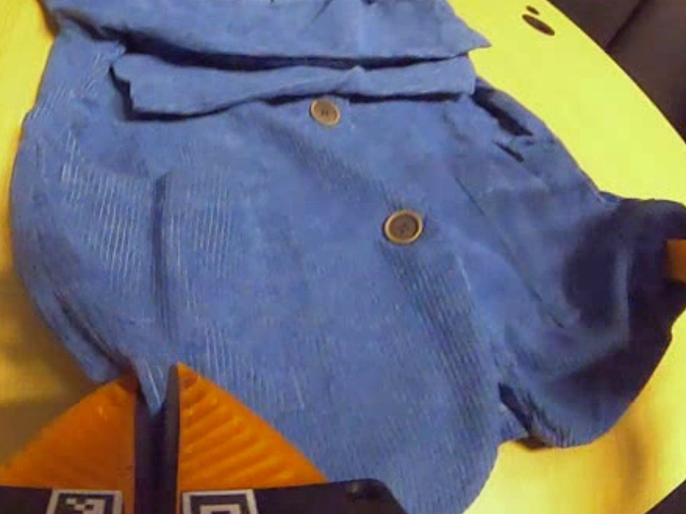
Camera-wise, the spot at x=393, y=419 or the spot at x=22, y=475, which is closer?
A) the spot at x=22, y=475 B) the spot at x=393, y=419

A

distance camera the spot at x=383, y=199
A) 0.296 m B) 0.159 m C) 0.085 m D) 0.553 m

A

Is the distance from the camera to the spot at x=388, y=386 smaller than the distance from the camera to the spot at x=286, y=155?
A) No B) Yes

B

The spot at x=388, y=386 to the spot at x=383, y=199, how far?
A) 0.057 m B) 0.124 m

B

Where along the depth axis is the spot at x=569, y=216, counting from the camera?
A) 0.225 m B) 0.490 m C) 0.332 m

C

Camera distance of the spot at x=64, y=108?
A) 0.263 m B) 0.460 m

A

